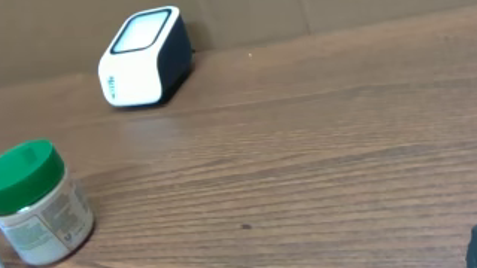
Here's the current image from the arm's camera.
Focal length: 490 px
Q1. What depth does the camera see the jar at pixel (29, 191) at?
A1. 14.5 inches.

